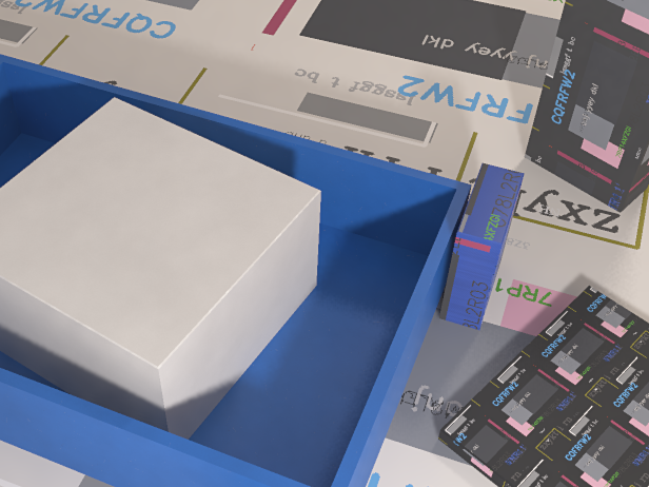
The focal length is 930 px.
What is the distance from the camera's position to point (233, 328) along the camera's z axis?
561 millimetres

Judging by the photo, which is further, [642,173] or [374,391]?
[642,173]

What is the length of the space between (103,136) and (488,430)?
0.316 metres

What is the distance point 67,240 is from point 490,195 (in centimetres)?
27.0

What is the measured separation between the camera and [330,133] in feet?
2.565

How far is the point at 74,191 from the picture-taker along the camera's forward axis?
0.584 meters

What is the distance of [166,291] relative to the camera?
531 mm

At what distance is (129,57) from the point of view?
0.845 m

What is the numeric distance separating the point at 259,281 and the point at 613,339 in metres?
0.245

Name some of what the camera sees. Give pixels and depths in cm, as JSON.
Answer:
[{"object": "box", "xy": [480, 245], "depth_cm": 58.7}]

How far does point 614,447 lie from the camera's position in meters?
0.573

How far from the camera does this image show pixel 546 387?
23.68 inches

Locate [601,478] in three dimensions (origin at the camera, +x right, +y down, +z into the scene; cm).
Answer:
(16.4, 13.9, 55.9)

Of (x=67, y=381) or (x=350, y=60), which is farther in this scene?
(x=350, y=60)

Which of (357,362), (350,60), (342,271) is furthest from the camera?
(350,60)

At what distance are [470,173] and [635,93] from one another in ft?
0.476

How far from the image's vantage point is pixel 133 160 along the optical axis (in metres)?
0.605

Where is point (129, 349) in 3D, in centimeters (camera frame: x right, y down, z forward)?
(-10.7, 5.8, 50.2)
